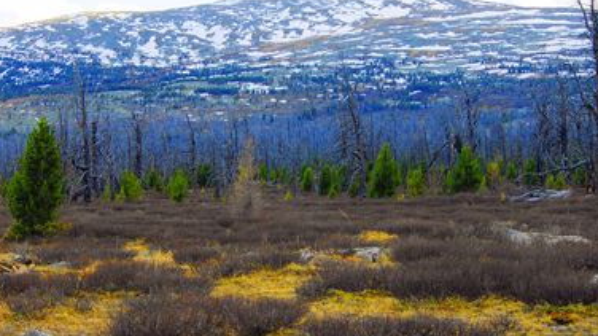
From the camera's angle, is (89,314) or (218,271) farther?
(218,271)

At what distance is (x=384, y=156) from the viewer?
128 ft

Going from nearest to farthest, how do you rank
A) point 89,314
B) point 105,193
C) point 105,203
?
point 89,314 → point 105,203 → point 105,193

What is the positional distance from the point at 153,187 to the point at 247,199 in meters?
31.4

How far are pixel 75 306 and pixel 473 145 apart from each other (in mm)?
40885

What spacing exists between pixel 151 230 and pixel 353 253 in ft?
28.8

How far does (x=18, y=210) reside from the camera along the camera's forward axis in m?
22.4

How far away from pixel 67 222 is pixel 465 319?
18.8 m

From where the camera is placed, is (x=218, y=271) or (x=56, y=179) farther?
(x=56, y=179)

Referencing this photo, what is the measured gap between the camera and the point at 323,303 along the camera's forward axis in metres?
12.0

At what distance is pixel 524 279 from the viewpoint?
12074mm

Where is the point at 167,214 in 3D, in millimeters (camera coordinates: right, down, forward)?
(-5644, 1980, 31180)

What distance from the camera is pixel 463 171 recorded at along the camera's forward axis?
40.2 metres

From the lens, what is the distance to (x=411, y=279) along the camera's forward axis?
12255 millimetres

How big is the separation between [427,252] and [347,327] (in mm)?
7586

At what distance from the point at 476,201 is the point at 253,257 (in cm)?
1904

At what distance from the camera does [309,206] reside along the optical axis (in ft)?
116

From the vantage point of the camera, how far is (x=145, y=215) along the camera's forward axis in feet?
98.9

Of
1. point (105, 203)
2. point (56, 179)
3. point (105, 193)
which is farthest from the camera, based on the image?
point (105, 193)

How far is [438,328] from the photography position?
889cm

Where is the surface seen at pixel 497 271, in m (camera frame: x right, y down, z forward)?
(3.34, 1.74, 12.63)

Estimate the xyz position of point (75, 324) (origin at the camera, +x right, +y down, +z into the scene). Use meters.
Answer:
(-3.26, 2.27, 10.59)
